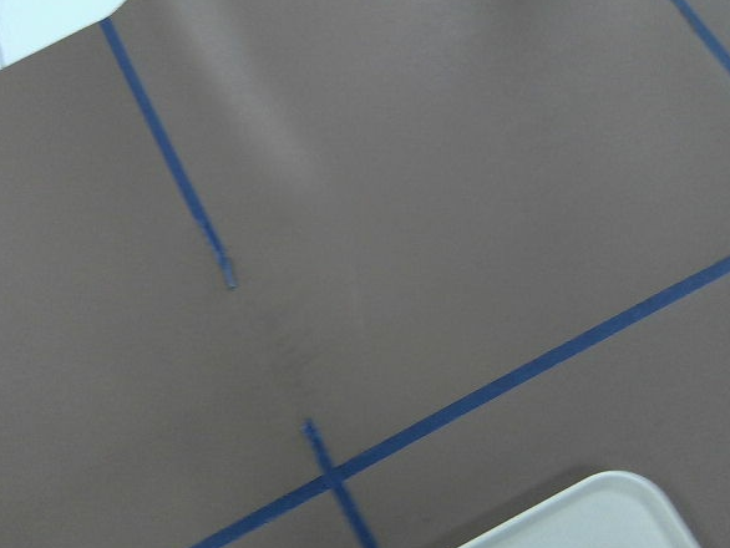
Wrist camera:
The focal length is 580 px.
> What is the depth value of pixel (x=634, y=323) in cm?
38.2 centimetres
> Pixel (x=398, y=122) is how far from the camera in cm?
43.3 centimetres
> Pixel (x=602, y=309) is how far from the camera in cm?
38.6 centimetres
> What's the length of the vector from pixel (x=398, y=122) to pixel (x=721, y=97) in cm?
23.3 centimetres
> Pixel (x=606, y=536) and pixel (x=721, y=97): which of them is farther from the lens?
pixel (x=721, y=97)
